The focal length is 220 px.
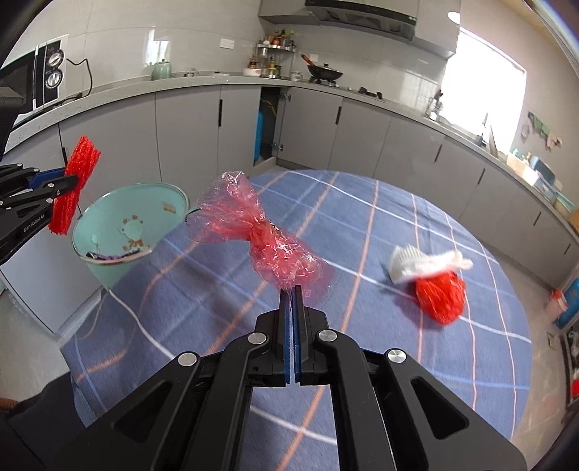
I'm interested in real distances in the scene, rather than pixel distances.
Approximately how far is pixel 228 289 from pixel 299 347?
5.78 inches

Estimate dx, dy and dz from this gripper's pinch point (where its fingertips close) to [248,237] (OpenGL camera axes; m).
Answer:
(-0.027, 0.036, -0.023)

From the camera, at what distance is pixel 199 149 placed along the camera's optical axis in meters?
1.002

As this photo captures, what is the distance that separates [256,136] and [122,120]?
101.9cm

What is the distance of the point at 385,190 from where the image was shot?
44.9 centimetres

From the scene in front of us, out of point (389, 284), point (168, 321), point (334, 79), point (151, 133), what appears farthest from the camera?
point (334, 79)

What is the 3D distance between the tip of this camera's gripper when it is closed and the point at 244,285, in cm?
10.0

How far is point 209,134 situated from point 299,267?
111.8 cm

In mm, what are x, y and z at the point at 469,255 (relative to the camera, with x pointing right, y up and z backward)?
(353, -34, -324)

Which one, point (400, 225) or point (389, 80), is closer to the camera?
point (400, 225)

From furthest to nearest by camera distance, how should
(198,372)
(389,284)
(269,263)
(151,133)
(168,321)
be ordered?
(151,133)
(389,284)
(168,321)
(269,263)
(198,372)

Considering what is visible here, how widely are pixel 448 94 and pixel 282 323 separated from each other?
245.8 cm

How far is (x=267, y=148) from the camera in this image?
6.239 feet

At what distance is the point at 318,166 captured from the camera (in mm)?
1847

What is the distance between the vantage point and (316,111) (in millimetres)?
1571

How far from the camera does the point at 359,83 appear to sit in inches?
67.32

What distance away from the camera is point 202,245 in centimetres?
24.2

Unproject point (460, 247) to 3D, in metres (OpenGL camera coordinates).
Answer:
(0.340, -0.019, -0.339)

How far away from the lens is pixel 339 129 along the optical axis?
1.585 meters

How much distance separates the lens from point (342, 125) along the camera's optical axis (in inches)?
61.41

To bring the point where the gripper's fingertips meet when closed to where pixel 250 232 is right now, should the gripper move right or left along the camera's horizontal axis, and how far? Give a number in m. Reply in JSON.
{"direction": "left", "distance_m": 0.025}

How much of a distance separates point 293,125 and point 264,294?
5.899ft

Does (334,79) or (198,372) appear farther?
(334,79)

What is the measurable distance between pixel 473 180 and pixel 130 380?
6.792 feet

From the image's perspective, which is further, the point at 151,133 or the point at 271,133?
the point at 271,133

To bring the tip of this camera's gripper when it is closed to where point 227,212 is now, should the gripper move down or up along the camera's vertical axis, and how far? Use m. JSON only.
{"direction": "up", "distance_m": 0.055}

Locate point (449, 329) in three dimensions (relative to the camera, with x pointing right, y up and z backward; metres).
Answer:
(0.201, -0.113, -0.204)
